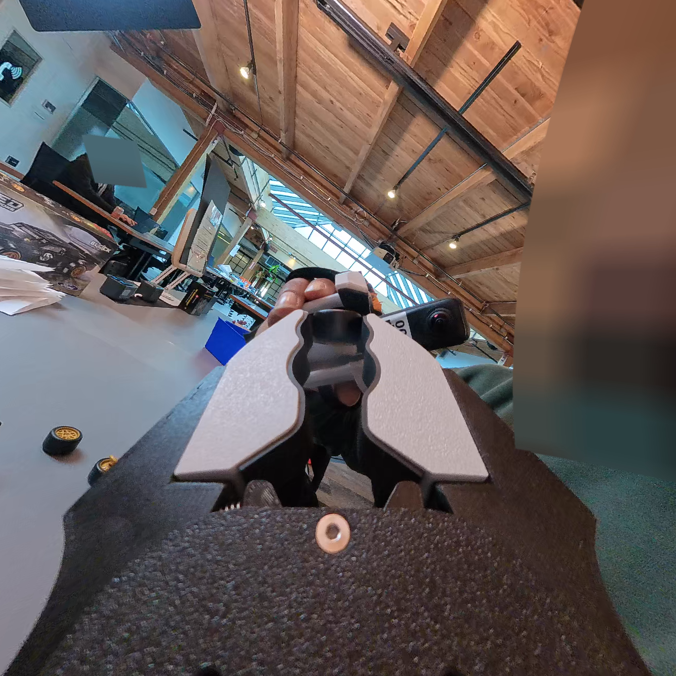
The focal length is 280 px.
Say the depth of point (111,363). Answer: 18 inches
How far is point (373,440) away from the grey table at (91,365)? Answer: 19 inches
What depth would a depth sensor at the camera report for the grey table at (91,365)? Answer: 16 inches
Please compare the wheel at (62,441) and point (513,41) and say which is nearer to the camera. Answer: the wheel at (62,441)
Is point (373,440) at less than 1.3 inches from the camera? (Y/N) Answer: N
20 inches — is point (78,452) closer than that to the camera? (Y/N) Answer: Y
Find the distance between point (83,190) and the camera. Answer: 108 inches
How far does the camera sit from point (48,411)? Answer: 11 inches
